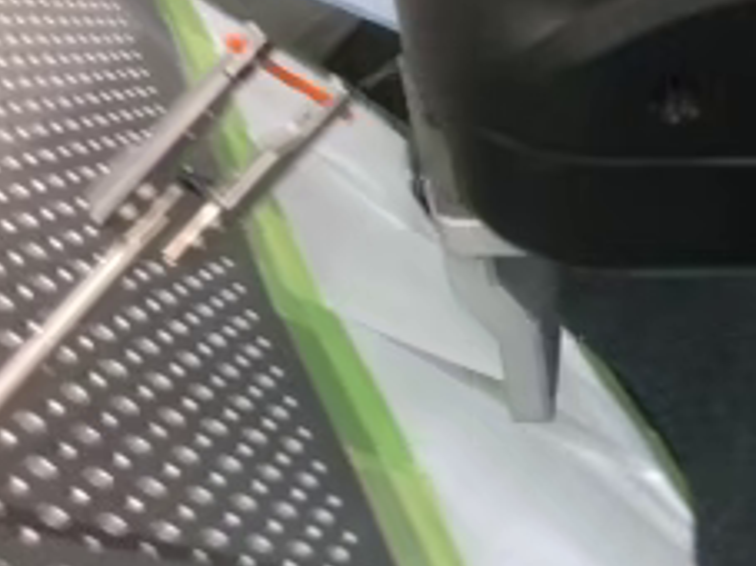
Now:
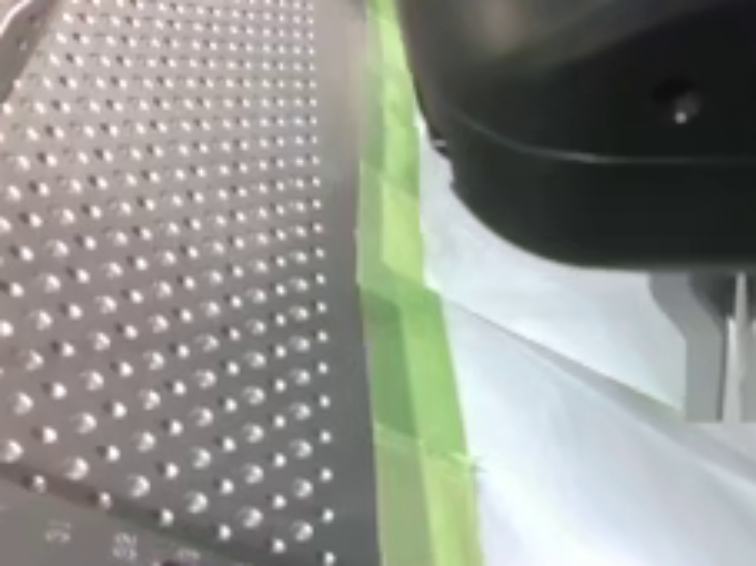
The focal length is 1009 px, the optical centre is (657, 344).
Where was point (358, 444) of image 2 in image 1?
[344, 469]
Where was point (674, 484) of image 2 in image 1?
[550, 463]
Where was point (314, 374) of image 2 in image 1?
[288, 409]
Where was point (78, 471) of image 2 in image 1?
[170, 533]
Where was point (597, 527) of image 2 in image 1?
[520, 512]
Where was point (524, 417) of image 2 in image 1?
[439, 422]
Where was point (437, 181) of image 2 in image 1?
[290, 198]
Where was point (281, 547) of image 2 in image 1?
out of view
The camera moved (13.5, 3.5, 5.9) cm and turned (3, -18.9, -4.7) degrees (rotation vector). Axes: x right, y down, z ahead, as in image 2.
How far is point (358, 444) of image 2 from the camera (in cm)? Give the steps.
Match in image 1: (344, 469)
Lens distortion: small
Without the rotation = (344, 469) rotated by (-3, 18.9, 4.7) degrees = (674, 505)
Shift in x = 674 − 358 = 316 px
Pixels from centre = 674 − 657 = 17 px
Depth = (focal length × move right − pixels from centre × move ahead) ÷ shift = (1009 × 13.5 − 17 × 5.9) ÷ 316 = (13621.5 − 100.3) ÷ 316 = 13521.2 ÷ 316 = 42.8 cm
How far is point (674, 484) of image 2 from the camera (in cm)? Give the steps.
Match in image 1: (550, 463)
Lens distortion: small
Without the rotation = (550, 463) rotated by (-3, 18.9, 4.7) degrees = (875, 525)
Shift in x = 875 − 674 = 201 px
Pixels from centre = 875 − 657 = 218 px
Depth = (focal length × move right − pixels from centre × move ahead) ÷ shift = (1009 × 13.5 − 218 × 5.9) ÷ 201 = (13621.5 − 1286.2) ÷ 201 = 12335.3 ÷ 201 = 61.4 cm
